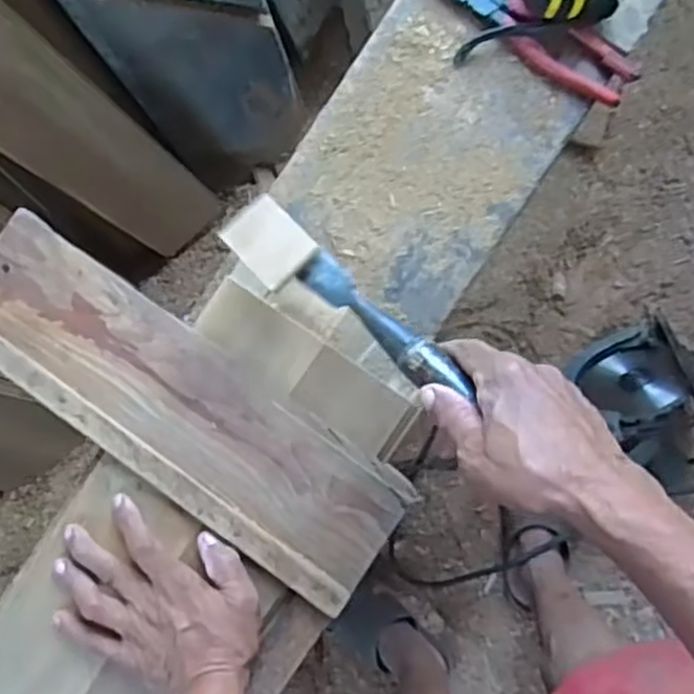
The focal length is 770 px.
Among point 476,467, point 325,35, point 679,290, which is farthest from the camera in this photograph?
point 679,290

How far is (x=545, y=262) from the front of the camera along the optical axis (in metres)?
1.208

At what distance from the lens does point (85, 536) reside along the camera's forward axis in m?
0.609

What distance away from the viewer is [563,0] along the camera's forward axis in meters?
0.592

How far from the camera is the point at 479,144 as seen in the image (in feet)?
2.102

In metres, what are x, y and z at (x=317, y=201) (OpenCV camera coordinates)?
(-0.025, -0.123, 0.644)

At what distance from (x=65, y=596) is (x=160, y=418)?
0.160 metres

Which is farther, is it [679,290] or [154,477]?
[679,290]

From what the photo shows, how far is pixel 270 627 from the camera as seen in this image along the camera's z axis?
621 mm

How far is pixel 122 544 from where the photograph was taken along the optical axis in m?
0.603

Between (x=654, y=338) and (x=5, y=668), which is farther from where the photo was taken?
(x=654, y=338)

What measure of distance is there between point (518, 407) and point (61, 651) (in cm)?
42.3

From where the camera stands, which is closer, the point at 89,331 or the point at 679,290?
the point at 89,331

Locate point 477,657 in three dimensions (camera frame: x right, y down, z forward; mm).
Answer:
(200, 482, 1271)

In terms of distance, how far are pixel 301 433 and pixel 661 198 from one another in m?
0.828

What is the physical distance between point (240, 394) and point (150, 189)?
0.471 metres

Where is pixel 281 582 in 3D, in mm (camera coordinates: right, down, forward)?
(-53, 183, 614)

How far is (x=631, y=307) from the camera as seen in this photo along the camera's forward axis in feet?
4.054

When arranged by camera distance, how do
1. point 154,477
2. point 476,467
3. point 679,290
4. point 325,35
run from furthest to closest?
point 679,290 → point 325,35 → point 154,477 → point 476,467

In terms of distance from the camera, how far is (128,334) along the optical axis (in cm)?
61.2

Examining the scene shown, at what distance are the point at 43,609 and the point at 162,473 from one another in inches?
6.06

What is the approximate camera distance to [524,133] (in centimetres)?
63.6

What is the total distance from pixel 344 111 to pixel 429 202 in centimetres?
10.6
